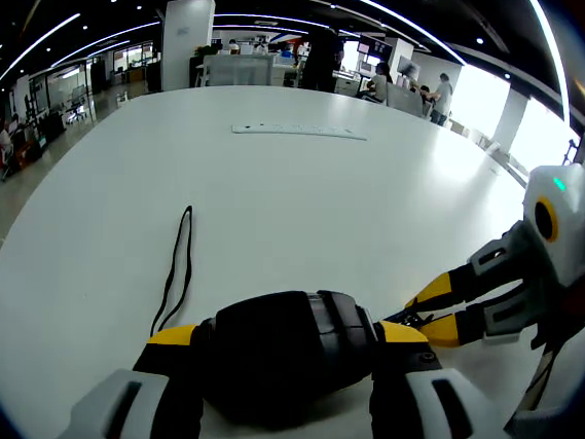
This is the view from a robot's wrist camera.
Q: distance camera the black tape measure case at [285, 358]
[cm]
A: Maybe 6.2 centimeters.
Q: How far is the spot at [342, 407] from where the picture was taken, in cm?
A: 10.1 centimeters or so.
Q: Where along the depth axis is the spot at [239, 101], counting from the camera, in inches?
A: 22.2 inches or so.
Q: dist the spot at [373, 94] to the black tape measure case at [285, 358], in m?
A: About 3.180 meters apart.
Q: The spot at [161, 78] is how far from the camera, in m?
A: Approximately 3.423 meters.
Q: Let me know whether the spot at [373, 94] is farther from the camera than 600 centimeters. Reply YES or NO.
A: NO.
